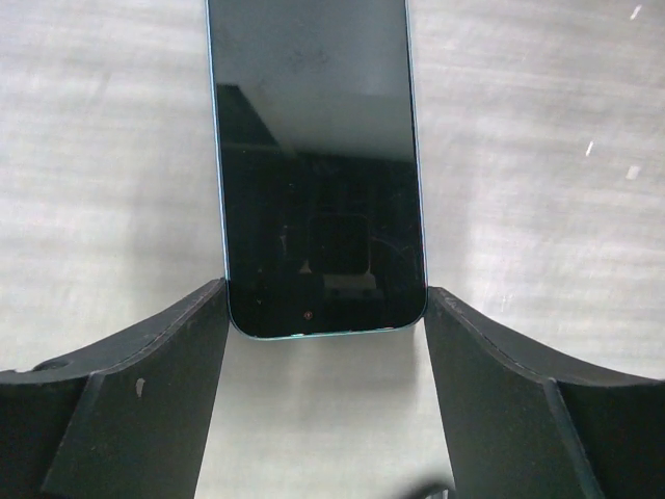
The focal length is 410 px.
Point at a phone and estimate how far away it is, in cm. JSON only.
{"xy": [313, 88], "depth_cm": 14.6}
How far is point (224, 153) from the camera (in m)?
0.142
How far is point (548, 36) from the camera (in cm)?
16.1
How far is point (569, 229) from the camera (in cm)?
16.6
